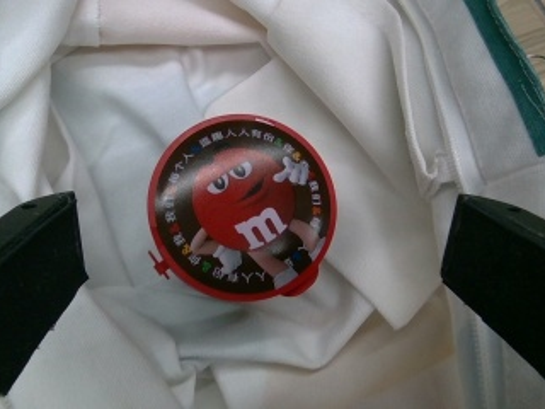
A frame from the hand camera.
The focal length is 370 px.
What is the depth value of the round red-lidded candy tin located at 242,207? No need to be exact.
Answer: 122 millimeters
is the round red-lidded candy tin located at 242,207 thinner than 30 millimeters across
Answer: no
